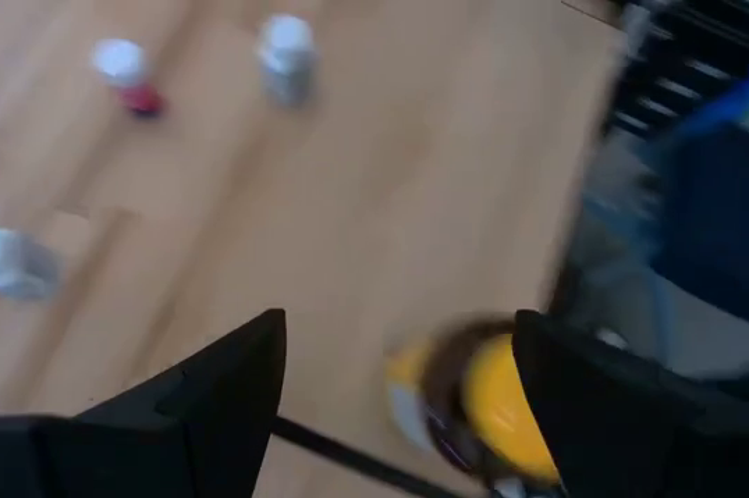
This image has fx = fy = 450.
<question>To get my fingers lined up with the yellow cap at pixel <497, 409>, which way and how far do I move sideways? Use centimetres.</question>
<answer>right by 4</answer>
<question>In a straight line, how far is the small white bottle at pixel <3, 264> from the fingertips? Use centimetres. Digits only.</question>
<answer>37</answer>
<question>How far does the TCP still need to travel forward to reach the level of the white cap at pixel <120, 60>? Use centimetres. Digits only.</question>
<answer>34</answer>
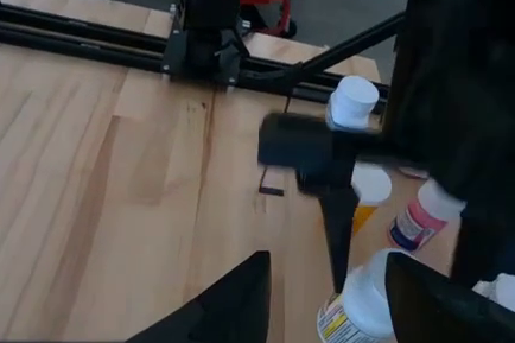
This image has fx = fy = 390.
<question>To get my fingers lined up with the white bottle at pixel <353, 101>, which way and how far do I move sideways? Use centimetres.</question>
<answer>right by 4</answer>
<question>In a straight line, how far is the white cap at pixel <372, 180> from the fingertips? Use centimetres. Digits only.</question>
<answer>23</answer>
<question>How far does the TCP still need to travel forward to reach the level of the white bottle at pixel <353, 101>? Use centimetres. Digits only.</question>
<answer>28</answer>
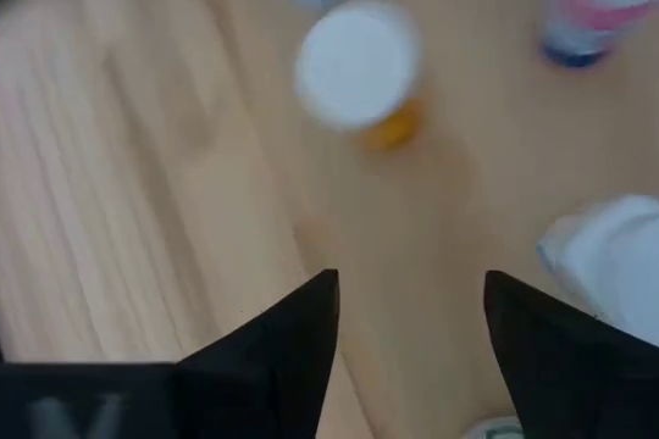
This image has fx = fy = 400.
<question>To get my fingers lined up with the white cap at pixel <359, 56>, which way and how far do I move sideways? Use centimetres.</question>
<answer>left by 2</answer>
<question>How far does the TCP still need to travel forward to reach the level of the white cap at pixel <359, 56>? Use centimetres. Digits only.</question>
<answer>7</answer>
